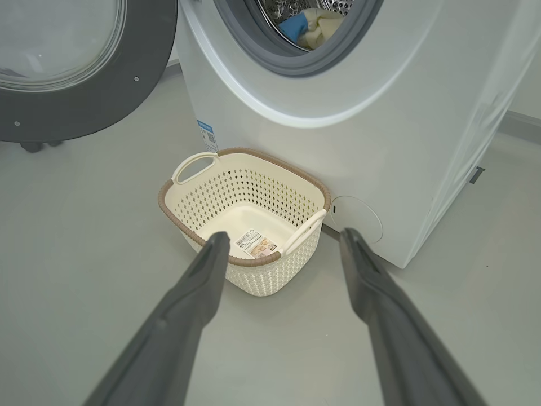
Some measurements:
depth at the washing machine at (x=376, y=141): 37.5 centimeters.
